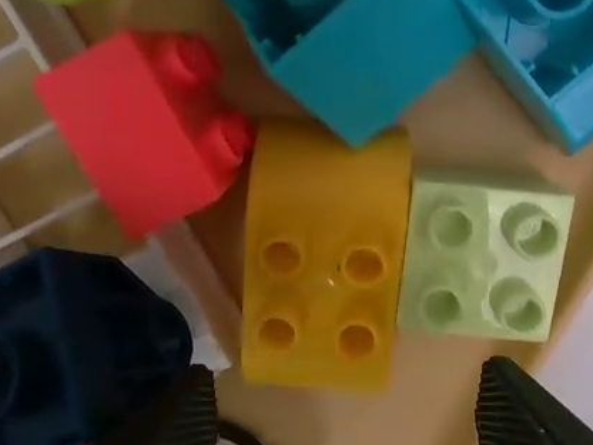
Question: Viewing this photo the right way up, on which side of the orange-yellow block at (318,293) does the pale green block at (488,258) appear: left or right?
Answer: right

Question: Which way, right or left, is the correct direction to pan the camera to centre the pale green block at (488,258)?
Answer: right

